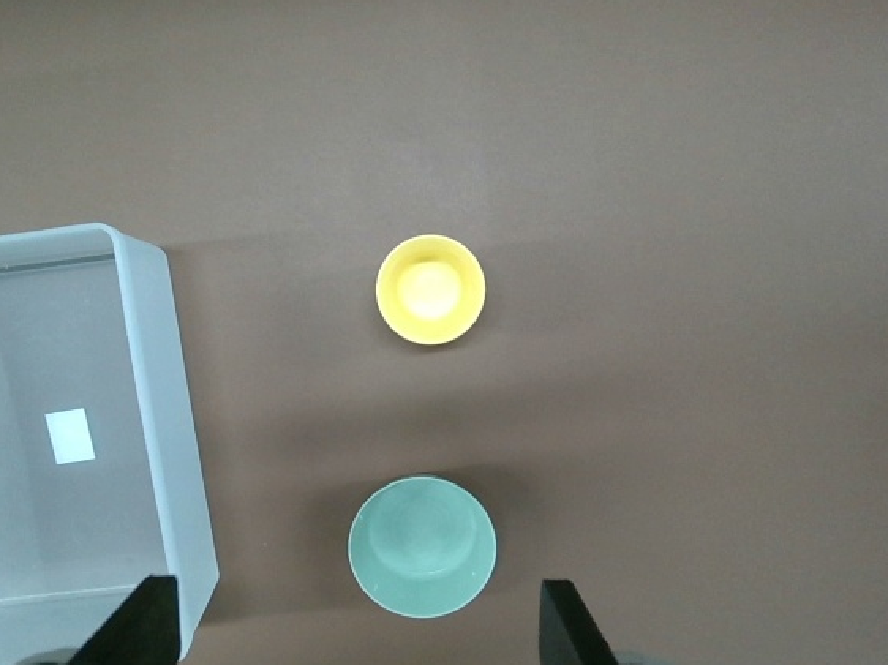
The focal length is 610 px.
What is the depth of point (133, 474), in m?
0.538
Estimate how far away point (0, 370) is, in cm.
52.6
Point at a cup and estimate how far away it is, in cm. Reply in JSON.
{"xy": [430, 289], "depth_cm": 50.4}
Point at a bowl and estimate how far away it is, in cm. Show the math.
Pixel: (421, 545)
Edges: (348, 547), (496, 547)
Size in pixels = 496 - 348 = 148 px
True size ≈ 12.7 cm
Distance = focal length × true size / size in pixels = 610 × 12.7 / 148 = 52.3 cm
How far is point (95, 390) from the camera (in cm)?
52.7
